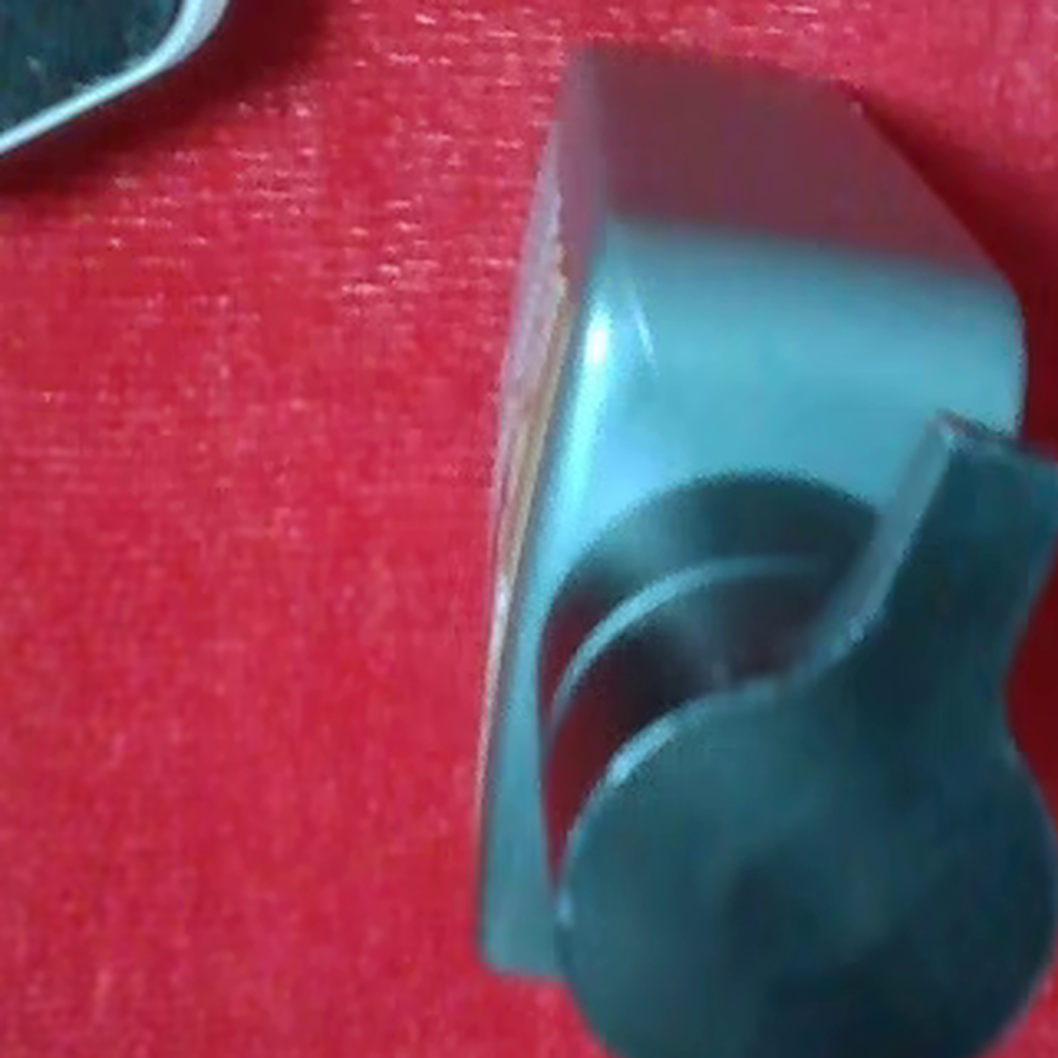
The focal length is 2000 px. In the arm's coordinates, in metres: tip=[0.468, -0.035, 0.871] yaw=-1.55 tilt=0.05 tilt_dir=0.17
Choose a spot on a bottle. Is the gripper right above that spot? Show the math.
Bottle: pixel (772, 835)
Going straight down, the gripper lands at: (656, 983)
Error right in the image ≈ 0.006 m
Error up in the image ≈ 0.010 m
Image right, in the arm's axes = (cos(yaw), sin(yaw)) = (cos(-1.55), sin(-1.55)) = (0.021, -1.000)
Image up, in the arm's axes = (-sin(yaw), cos(yaw)) = (1.000, 0.021)
Move = error right * image right + error up * image up = 0.006 * (0.021, -1.000) + 0.010 * (1.000, 0.021) = (0.010, -0.006) m
Target = tip + move = (0.468, -0.035) + (0.010, -0.006) = (0.478, -0.041) m
Length of the move = sqrt(0.010^2 + (-0.006)^2) = 0.012 m
Lined up (within 0.02 m)? 0.012 < 0.02, so yes
